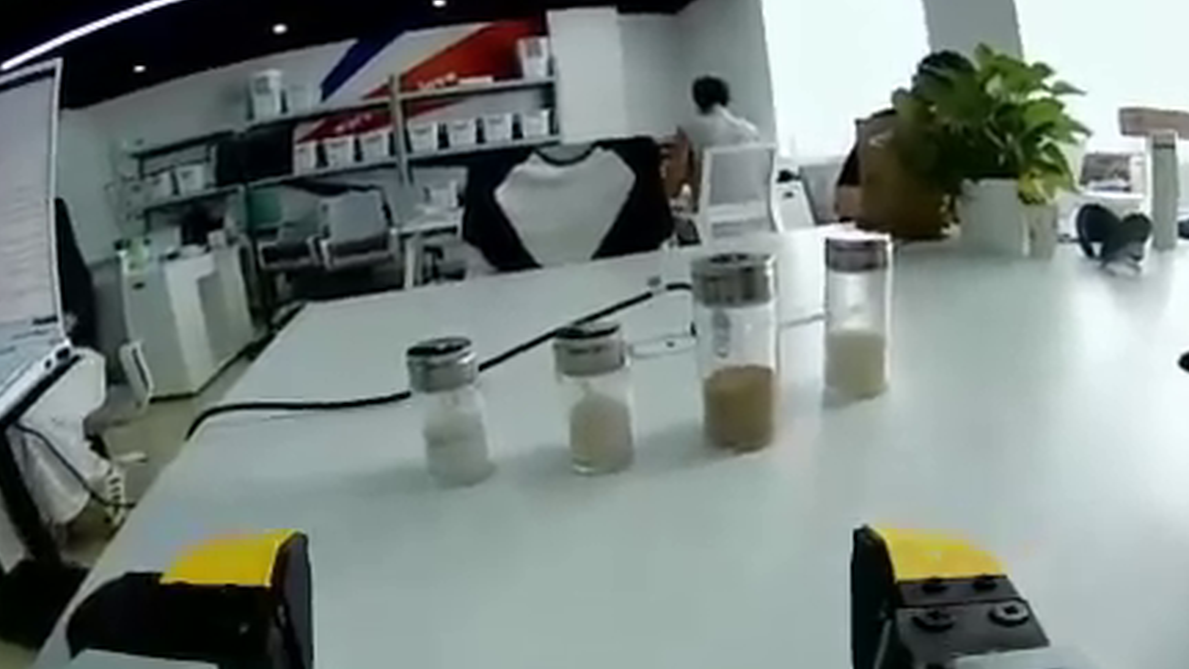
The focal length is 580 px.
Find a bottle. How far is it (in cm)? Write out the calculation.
Pixel: (727, 284)
Edge pixels: (697, 353), (777, 350)
Apparent size = √((777 - 697)² + (353 - 350)²) = 80 px
Actual size ≈ 5.1 cm
Distance = focal length · actual size / apparent size = 580 · 5.1 / 80 = 37.0 cm
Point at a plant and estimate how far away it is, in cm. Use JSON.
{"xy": [986, 119], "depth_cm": 75.1}
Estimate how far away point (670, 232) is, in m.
1.232
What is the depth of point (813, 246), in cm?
106.3
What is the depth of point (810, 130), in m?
3.821
